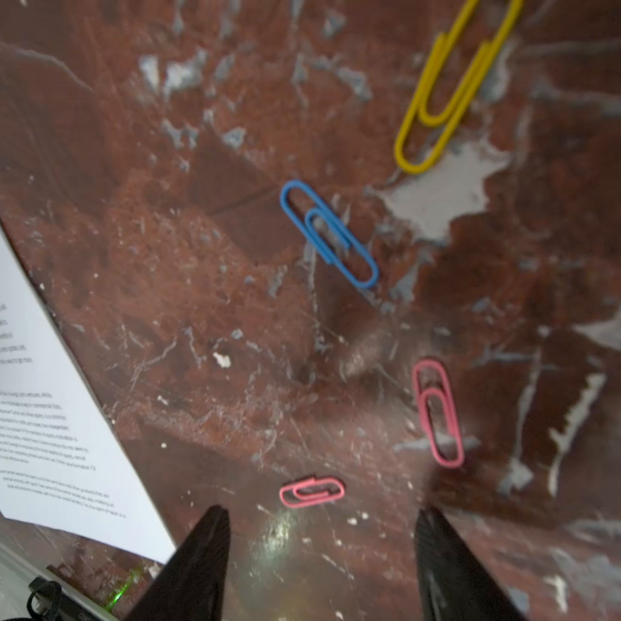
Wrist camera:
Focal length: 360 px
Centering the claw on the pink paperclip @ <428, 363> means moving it 1.0 inches to the right and 1.7 inches up.
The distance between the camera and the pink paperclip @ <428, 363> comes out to 3.2 inches.
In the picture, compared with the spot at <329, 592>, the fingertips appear higher.
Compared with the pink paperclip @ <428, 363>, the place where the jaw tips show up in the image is lower.
